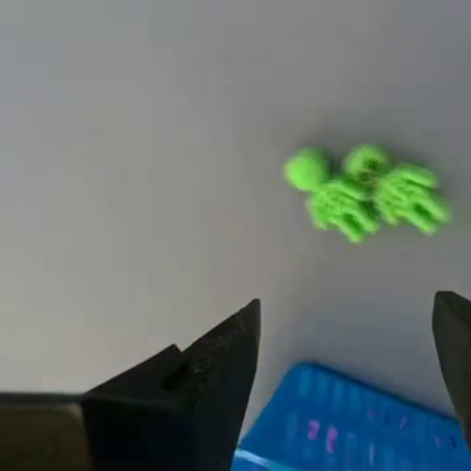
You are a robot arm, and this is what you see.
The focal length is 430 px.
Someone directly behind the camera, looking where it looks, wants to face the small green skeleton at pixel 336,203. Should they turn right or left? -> Right.
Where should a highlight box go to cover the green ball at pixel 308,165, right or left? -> Right.
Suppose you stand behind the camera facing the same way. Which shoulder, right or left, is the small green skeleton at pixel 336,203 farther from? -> Left.
